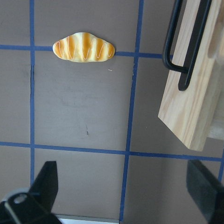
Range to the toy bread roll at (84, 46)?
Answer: 0.445 m
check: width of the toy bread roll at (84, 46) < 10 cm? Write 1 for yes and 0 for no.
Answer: 1
